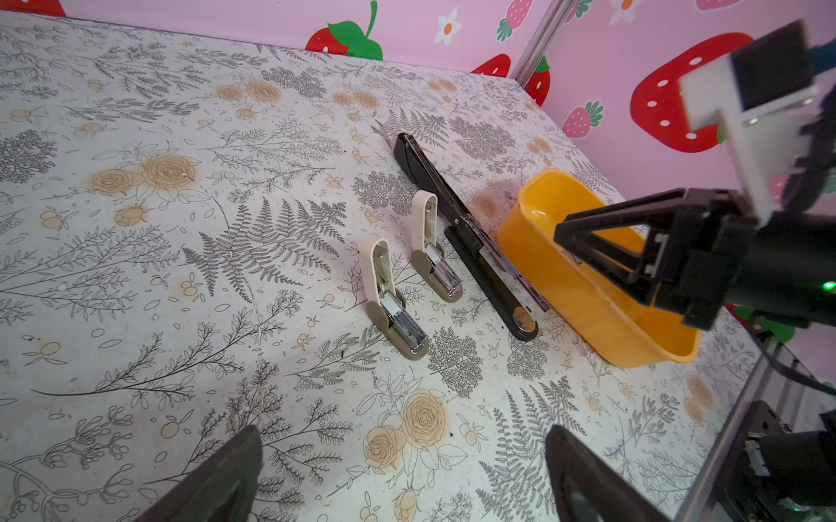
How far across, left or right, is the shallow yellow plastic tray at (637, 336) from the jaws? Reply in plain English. The lateral shift required before the jaws line up with the shallow yellow plastic tray at (637, 336) is 24.3 centimeters to the right.
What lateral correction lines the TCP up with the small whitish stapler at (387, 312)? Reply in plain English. To be in line with the small whitish stapler at (387, 312), the fingertips should slide 1.4 centimeters to the left.
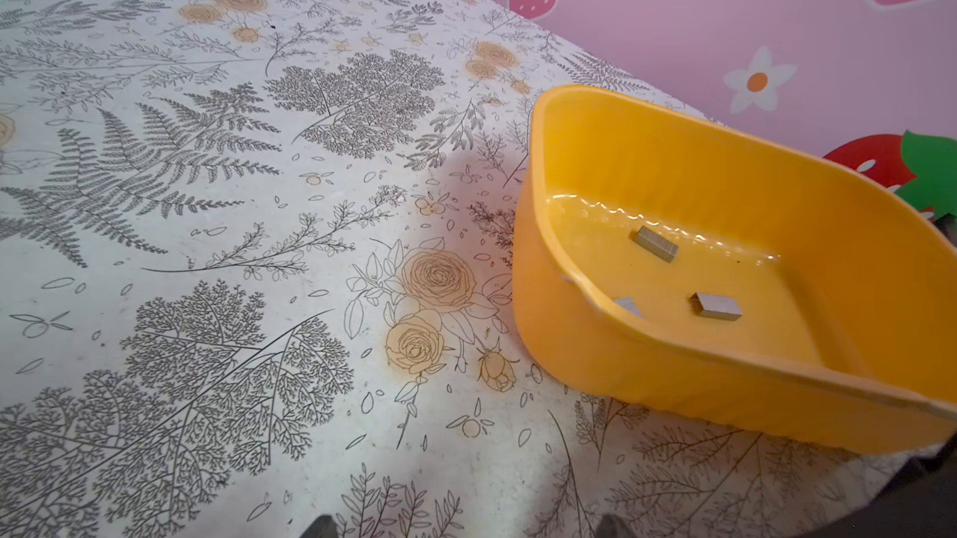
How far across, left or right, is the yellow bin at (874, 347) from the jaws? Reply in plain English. The lateral shift required before the jaws line up with the yellow bin at (874, 347) is 24.2 centimeters to the right.
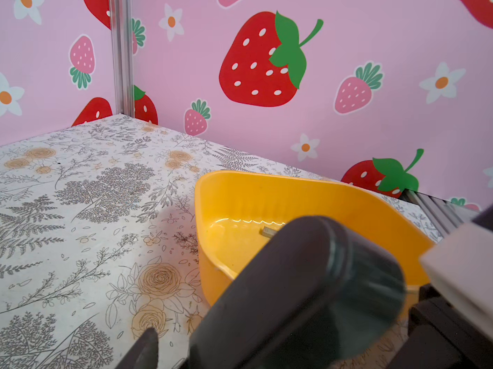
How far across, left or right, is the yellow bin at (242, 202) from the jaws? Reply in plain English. The lateral shift required before the jaws line up with the yellow bin at (242, 202) is 2.6 centimeters to the right.
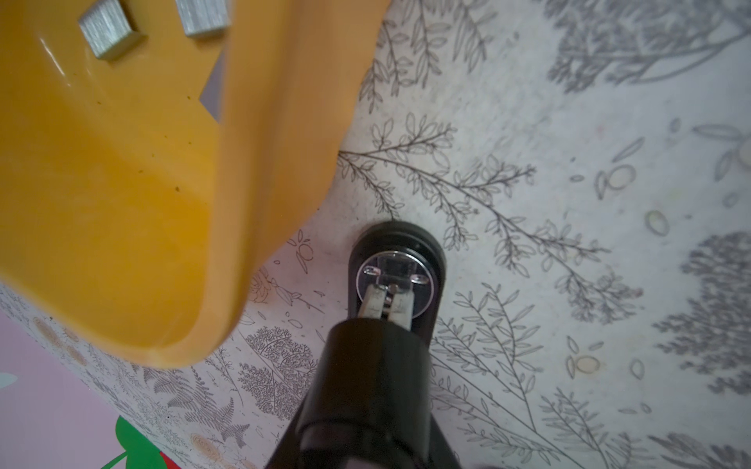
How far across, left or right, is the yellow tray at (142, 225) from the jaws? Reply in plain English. The lateral shift required before the jaws line up with the yellow tray at (142, 225) is 8.0 centimeters to the left.
